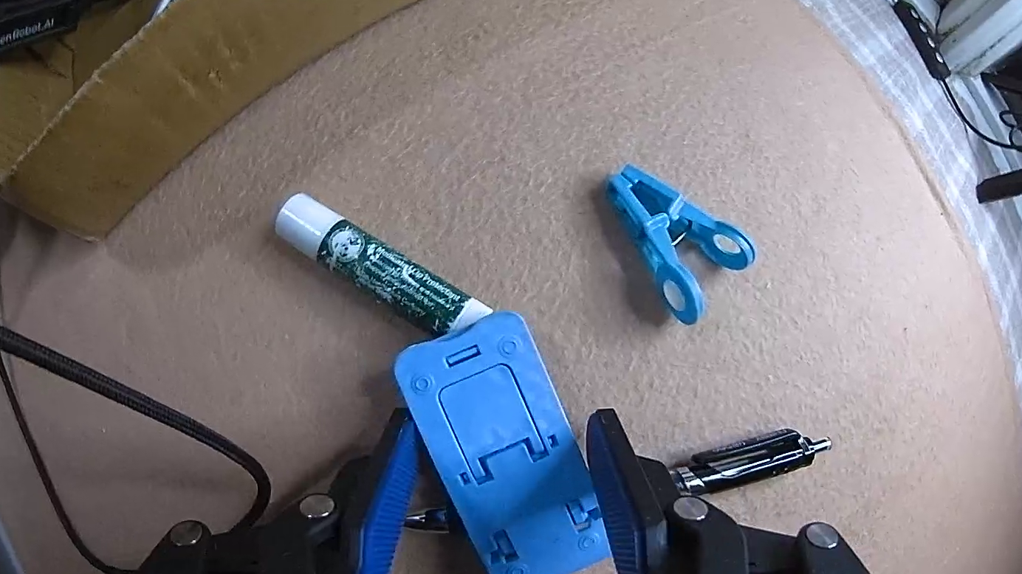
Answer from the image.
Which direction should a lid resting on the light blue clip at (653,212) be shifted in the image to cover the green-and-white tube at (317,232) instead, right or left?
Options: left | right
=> left
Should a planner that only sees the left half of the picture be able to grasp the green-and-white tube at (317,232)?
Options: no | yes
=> yes
